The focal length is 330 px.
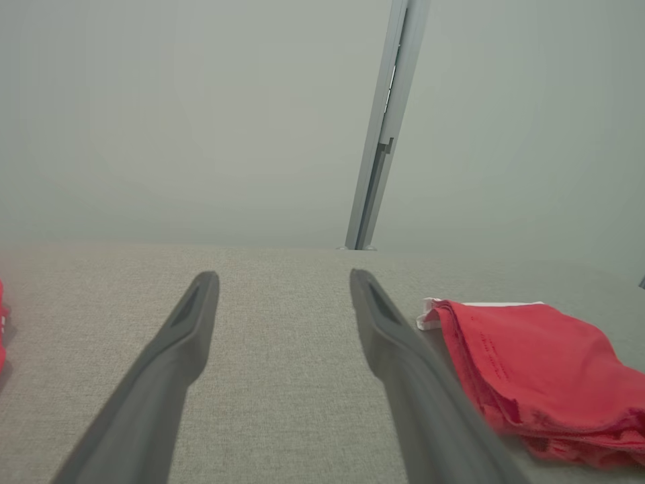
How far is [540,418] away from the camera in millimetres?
208

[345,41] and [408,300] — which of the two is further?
[345,41]

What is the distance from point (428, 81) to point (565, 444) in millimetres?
679

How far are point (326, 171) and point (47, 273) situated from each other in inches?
21.25

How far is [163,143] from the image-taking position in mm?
624

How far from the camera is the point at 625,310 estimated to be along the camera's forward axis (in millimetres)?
462

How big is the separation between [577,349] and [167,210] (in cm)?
68.6

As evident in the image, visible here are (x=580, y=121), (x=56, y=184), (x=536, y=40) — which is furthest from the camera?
(x=580, y=121)

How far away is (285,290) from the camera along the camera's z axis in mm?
357

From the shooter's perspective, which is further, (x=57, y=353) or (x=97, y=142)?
(x=97, y=142)

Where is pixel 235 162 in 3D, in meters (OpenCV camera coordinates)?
(-0.180, -0.163, 0.672)

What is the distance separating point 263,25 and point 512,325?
2.003 feet

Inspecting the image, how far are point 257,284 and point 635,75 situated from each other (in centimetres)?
99.3

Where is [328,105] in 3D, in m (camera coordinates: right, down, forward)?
(0.010, -0.273, 0.674)

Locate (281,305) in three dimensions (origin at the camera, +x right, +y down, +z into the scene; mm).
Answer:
(-42, 65, 329)

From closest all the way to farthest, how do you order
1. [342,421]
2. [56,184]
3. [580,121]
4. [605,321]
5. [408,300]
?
[342,421] → [408,300] → [605,321] → [56,184] → [580,121]

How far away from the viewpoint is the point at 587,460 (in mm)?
215

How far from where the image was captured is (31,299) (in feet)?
0.92

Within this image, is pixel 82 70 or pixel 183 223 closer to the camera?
pixel 82 70

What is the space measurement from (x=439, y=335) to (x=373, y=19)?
0.59 m

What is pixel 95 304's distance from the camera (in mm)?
288

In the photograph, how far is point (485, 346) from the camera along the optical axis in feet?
0.85

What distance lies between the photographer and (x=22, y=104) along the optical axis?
53.3cm
